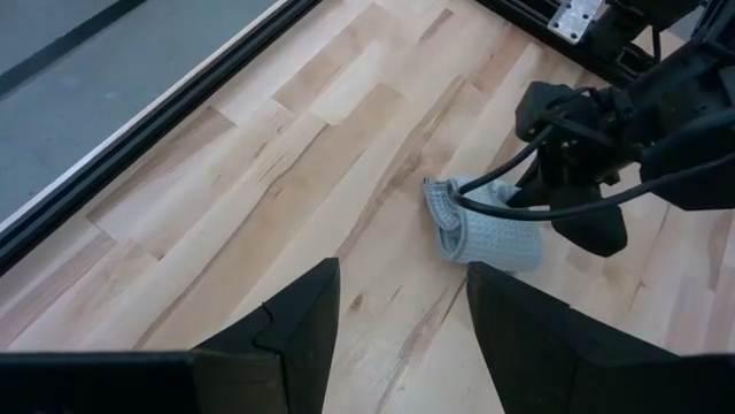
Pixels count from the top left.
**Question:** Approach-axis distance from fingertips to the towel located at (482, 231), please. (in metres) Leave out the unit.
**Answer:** 0.240

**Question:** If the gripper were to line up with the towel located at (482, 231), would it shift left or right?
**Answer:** right

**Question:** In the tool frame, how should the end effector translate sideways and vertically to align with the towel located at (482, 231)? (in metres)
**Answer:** right by 0.099 / down by 0.088

